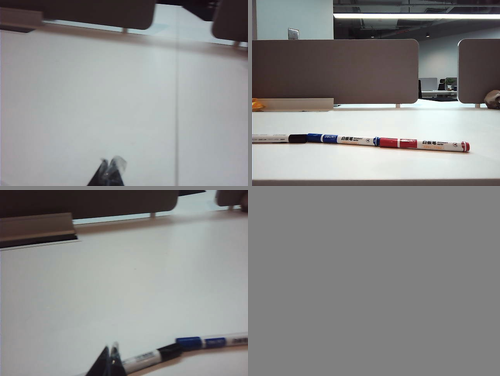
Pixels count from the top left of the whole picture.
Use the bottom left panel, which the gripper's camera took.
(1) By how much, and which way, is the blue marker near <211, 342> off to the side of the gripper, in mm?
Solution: Something like 117mm right.
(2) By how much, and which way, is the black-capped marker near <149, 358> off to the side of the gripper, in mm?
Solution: Something like 34mm right.
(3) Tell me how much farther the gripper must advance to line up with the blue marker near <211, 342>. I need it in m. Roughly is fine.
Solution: Looks like 0.10m.
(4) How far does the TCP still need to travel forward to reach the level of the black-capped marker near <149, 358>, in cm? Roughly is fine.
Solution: 8cm or so.
